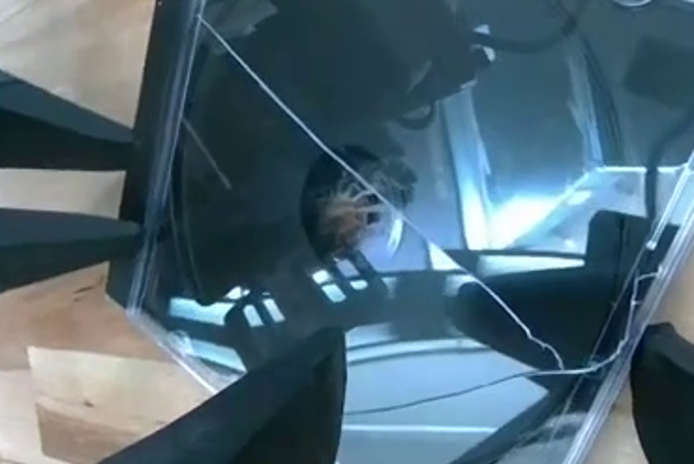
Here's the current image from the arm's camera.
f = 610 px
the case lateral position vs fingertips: 0.8cm to the left
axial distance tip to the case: 1.6cm
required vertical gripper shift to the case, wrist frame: 3.9cm up
